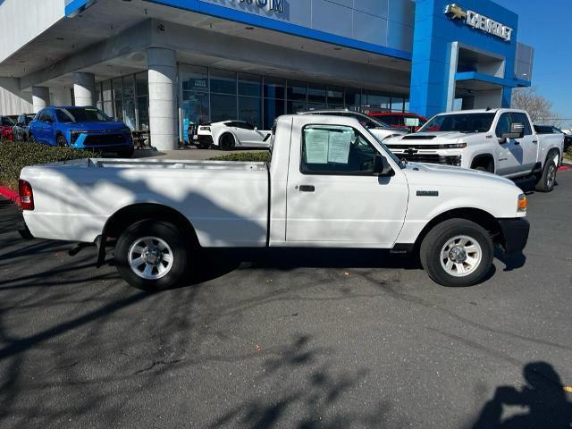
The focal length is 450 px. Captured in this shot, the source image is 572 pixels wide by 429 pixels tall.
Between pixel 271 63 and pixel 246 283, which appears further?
pixel 271 63

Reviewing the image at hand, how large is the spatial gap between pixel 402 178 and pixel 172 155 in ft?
44.1

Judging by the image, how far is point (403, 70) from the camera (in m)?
29.9

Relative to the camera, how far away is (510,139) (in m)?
9.48

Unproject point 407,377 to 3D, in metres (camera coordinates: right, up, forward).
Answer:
(0.86, -1.16, 3.18)

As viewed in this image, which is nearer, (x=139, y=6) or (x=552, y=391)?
(x=552, y=391)

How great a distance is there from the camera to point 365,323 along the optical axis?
3994mm

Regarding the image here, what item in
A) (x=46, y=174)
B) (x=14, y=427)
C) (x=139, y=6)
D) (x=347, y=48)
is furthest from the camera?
(x=347, y=48)

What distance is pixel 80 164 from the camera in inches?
203

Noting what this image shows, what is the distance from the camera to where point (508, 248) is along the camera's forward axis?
483 centimetres

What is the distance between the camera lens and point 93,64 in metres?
23.2

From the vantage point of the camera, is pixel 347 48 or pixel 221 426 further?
pixel 347 48

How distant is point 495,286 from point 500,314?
78 cm

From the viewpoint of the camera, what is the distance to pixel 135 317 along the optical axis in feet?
13.5

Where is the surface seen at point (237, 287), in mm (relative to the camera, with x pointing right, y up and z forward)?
(-530, -792, 4844)

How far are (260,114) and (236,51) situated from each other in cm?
617

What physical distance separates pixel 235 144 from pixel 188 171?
53.0 ft

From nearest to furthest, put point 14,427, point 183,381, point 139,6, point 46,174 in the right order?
point 14,427, point 183,381, point 46,174, point 139,6

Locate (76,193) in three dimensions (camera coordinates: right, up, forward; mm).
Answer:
(-2114, 212, 4492)

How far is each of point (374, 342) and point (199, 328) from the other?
1.51 metres

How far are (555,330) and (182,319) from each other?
3313 mm

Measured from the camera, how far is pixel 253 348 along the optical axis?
11.7 feet

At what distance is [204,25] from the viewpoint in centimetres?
1870
